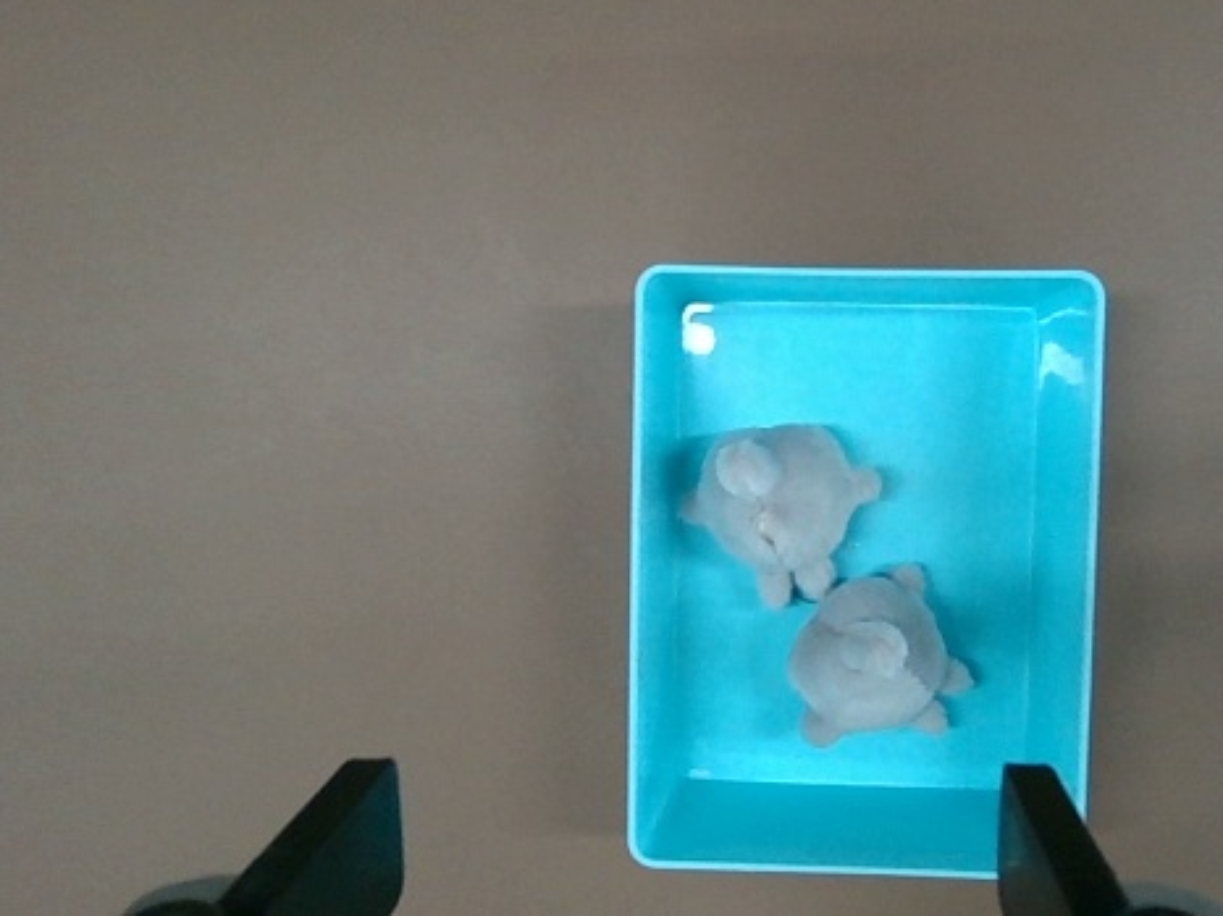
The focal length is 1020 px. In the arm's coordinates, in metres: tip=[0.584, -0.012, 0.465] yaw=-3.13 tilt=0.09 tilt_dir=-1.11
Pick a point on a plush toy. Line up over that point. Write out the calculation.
Plush toy: at (775, 494)
Where the gripper would land: (776, 546)
Offset right in the picture ≈ 0.000 m
Offset up in the picture ≈ 0.029 m
Picture right, in the arm's axes = (cos(yaw), sin(yaw)) = (cos(-3.13), sin(-3.13)) = (-1.000, -0.012)
Picture up, in the arm's axes = (-sin(yaw), cos(yaw)) = (0.012, -1.000)
Move = offset right × picture right + offset up × picture up = 0.000 × (-1.000, -0.012) + 0.029 × (0.012, -1.000) = (0.000, -0.029) m
Goal = tip + move = (0.584, -0.012) + (0.000, -0.029) = (0.584, -0.041) m
Distance to move = √(0.000² + (-0.029)²) = 0.029 m
Lined up already (within 0.02 m)? 0.029 ≥ 0.02, so no
